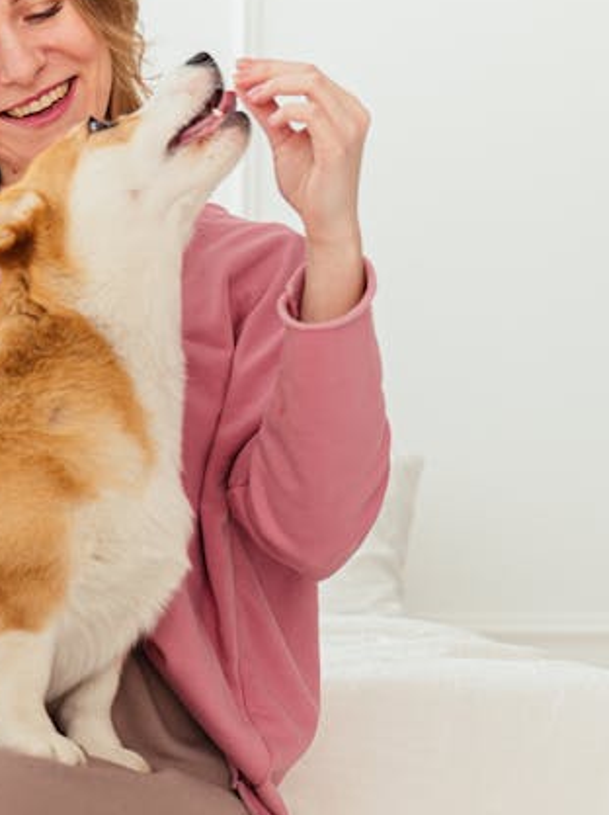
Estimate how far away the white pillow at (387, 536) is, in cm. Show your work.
Edges: (395, 457), (372, 614)
Physical size ≈ 24.2 cm
Size in pixels = √((395 − 372)² + (614 − 457)²) = 159 px
Focal length ≈ 2060 px
Depth = focal length × physical size / size in pixels = 2060 × 24.2 / 159 = 313.5 cm
